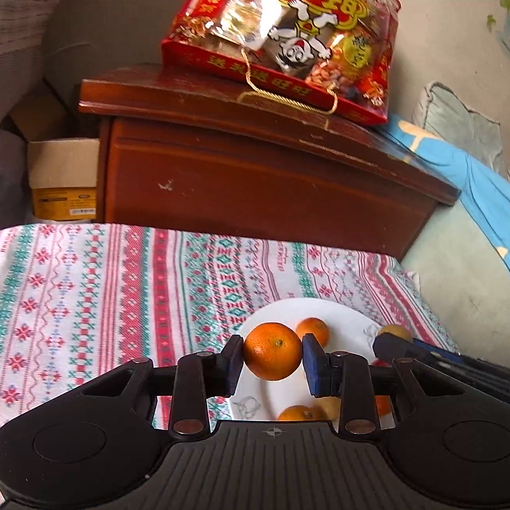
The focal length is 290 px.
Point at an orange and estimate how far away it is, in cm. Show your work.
Location: (273, 349)
Edge pixels: (250, 370), (294, 332)
Size in the image = √((294 - 250)² + (370 - 332)²) = 58 px
Physical size ≈ 2.9 cm
Distance = focal length × physical size / size in the image = 290 × 2.9 / 58 = 14.5 cm
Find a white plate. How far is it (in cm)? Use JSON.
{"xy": [258, 399], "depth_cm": 20.4}
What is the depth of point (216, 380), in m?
0.101
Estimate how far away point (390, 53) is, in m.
0.390
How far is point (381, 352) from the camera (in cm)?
18.0
